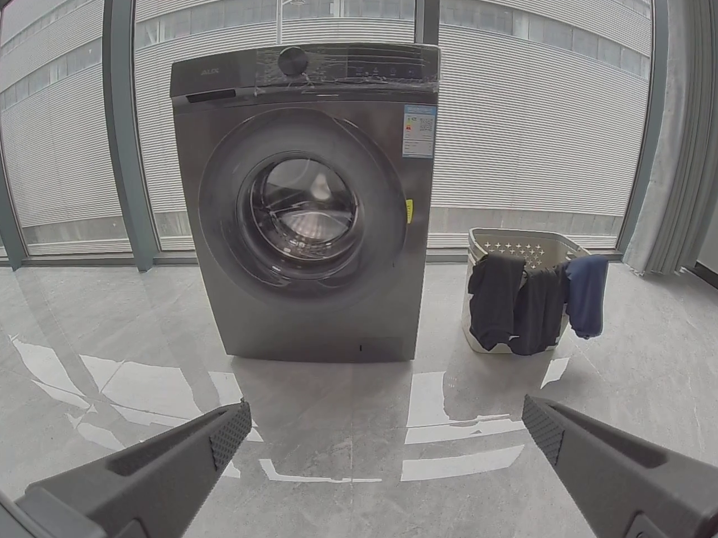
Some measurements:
When sorting by increasing size, is it an error if the machine located at (304, 149) comes later than the cloth located at (494, 282)?
Answer:
No.
If the camera panned right, would the garment located at (539, 303)'s distance from the centre of the view grow?
Answer:
No.
If a pan meant to centre the cloth located at (494, 282) went the right way but far too far, which edge of the view would the cloth located at (494, 282) drift toward, right or left?
Answer:
Left.
If someone wrote a plus sign in front of their answer for the length of the machine located at (304, 149) minus the length of the cloth located at (494, 282), did they err?
Answer:
No.
